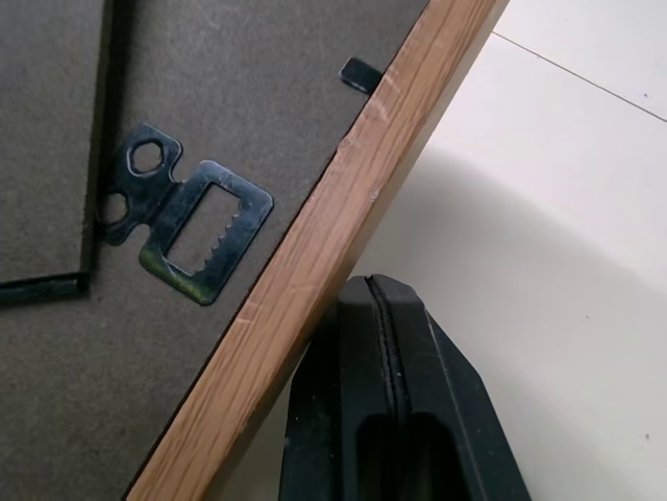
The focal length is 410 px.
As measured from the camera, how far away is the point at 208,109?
3.00 inches

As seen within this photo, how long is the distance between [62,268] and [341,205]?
0.164 ft

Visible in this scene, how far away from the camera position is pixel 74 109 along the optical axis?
0.078 metres

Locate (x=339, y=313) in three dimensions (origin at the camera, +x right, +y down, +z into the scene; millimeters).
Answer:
(2, 12, 78)

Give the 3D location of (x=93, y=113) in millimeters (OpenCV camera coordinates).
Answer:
(-45, -26, 77)

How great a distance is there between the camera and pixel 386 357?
0.069 meters

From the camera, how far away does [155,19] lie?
0.079 m

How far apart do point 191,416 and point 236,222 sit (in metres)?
0.032

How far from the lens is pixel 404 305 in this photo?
7.8cm

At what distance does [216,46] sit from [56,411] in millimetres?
71

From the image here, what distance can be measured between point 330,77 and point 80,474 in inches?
3.11

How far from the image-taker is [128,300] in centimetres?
7.0

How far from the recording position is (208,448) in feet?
0.204

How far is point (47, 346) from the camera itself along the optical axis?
0.069m

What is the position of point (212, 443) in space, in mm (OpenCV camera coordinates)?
(-18, 29, 62)

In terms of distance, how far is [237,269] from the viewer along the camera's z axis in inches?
2.74

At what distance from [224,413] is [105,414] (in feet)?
0.069
